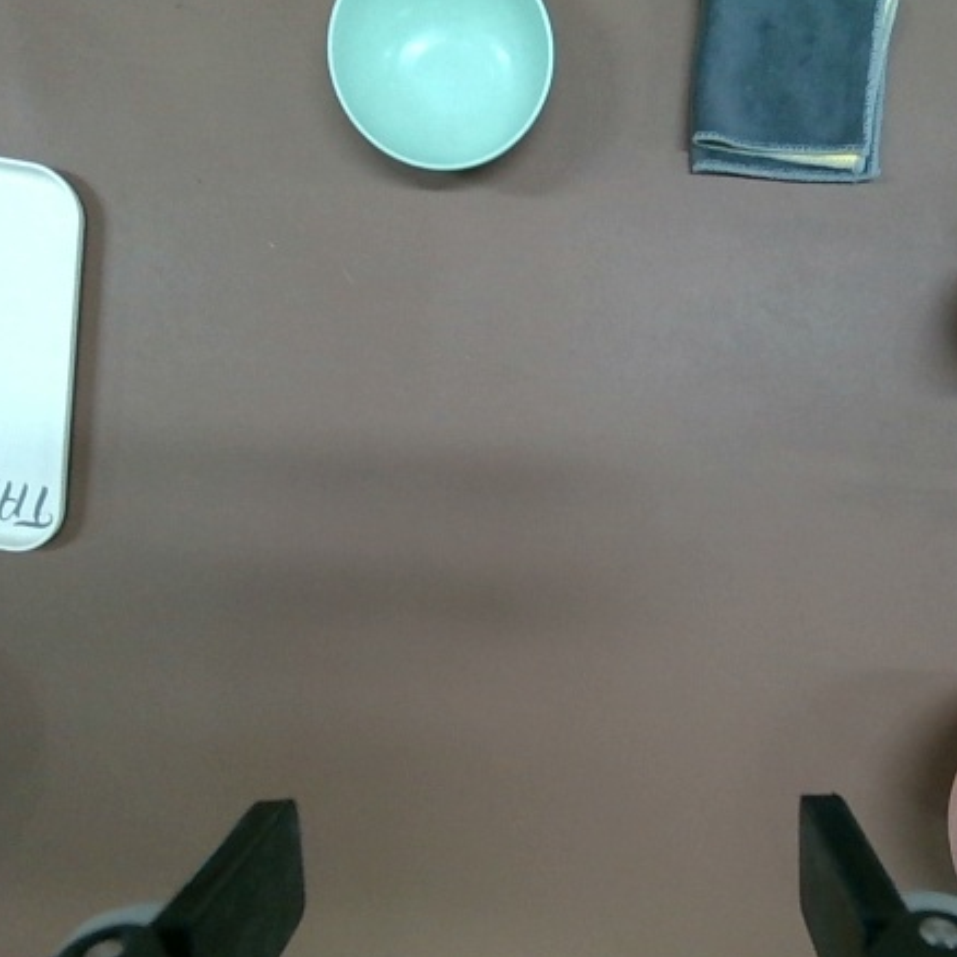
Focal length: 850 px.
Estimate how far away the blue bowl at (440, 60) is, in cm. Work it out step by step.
Actual size ~ 13.7 cm
Edge pixels: (331, 72), (551, 72)
Apparent size = 551 - 331 = 220 px
Distance = focal length * actual size / apparent size = 850 * 13.7 / 220 = 52.9 cm
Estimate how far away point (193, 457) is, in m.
0.591
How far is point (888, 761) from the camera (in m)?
0.618
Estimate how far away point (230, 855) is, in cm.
12.7
